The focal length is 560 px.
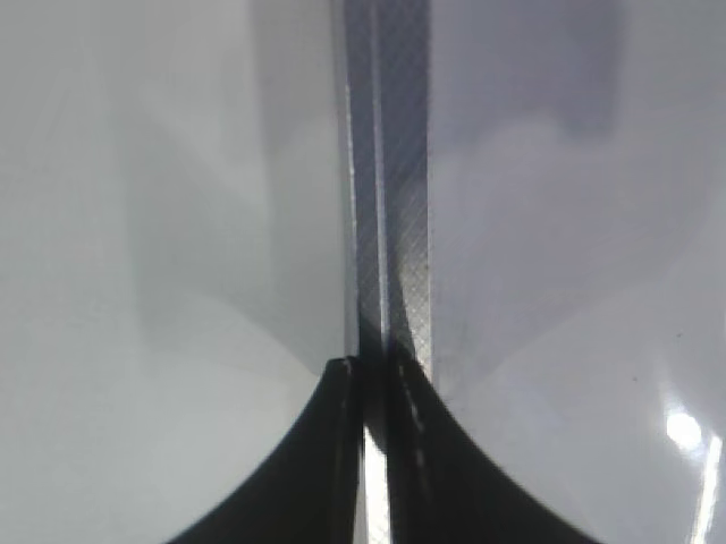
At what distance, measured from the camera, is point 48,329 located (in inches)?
3.99

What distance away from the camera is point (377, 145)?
102 mm

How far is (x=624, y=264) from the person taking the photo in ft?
0.379

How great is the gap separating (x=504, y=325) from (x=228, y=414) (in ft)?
0.192

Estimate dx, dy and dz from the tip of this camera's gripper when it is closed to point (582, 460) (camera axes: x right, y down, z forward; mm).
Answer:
(46, 11, 5)

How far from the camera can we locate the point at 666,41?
10.3cm

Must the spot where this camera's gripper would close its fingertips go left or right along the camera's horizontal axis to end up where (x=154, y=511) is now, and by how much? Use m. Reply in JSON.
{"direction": "left", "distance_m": 0.045}

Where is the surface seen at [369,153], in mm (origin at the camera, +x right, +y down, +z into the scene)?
(1, -18, 103)

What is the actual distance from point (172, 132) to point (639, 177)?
8.8 centimetres

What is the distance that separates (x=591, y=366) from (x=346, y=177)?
68mm

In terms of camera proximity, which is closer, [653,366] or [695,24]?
[695,24]

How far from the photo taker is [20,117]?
0.091 m

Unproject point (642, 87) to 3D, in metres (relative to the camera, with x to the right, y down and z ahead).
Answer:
(0.052, -0.031, 0.105)

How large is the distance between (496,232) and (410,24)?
0.042m

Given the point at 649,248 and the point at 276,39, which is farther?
the point at 649,248

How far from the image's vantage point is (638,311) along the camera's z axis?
4.69 inches

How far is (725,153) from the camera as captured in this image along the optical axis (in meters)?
0.112

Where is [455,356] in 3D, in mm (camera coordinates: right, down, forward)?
(19, 21, 115)

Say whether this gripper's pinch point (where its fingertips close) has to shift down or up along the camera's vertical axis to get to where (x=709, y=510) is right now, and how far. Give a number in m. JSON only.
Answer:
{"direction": "down", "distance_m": 0.029}

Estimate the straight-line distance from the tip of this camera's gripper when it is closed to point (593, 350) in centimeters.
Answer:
4.9

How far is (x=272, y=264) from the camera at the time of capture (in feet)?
0.343

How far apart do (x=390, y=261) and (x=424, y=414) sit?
30 millimetres

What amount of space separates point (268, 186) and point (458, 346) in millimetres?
50

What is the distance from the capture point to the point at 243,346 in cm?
10.8

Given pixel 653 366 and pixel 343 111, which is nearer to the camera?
pixel 343 111
